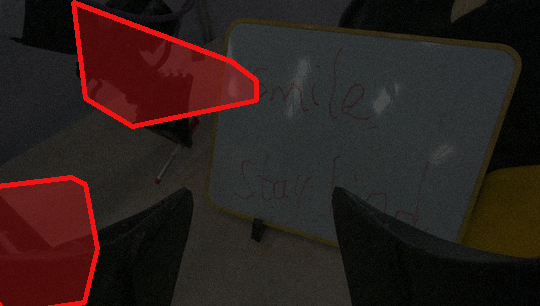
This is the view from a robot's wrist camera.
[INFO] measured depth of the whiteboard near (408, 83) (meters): 0.322
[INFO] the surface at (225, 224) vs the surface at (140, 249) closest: surface at (140, 249)
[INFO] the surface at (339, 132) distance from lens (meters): 0.354
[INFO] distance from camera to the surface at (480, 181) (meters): 0.313
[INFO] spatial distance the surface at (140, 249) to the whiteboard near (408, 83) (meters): 0.331
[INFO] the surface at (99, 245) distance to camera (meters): 0.073
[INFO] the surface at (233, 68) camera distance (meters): 0.384
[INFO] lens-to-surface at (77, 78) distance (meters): 0.652
